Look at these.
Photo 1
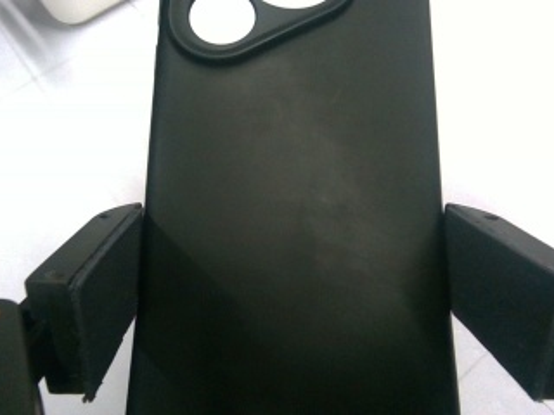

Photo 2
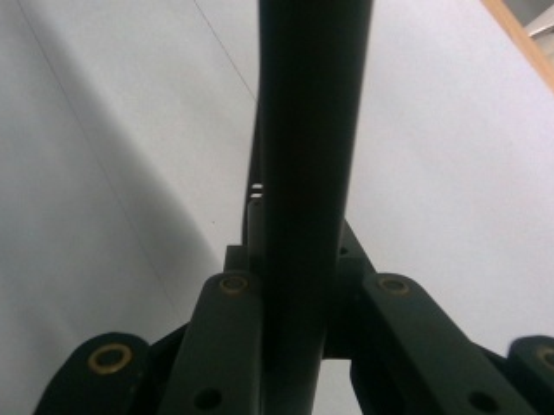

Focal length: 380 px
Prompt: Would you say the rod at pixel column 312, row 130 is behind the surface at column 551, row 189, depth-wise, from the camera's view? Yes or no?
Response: no

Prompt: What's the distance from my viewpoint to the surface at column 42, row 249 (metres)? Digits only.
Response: 0.140

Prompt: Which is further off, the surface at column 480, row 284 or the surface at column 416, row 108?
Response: surface at column 416, row 108

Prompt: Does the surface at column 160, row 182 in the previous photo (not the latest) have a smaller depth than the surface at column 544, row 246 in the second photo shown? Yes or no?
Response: yes

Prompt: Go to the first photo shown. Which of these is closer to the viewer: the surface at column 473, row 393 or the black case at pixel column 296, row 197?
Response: black case at pixel column 296, row 197

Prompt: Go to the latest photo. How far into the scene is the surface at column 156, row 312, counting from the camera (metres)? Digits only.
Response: 0.149

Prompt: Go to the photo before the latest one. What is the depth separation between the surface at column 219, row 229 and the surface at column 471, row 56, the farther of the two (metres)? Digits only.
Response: 0.156

